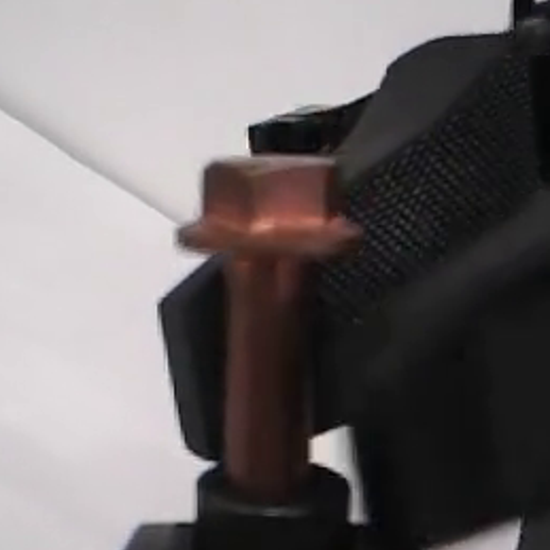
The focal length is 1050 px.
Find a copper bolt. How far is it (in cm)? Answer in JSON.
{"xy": [262, 340], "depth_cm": 10.0}
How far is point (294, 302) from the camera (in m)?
0.100
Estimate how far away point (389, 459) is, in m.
0.116
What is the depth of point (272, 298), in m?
0.099
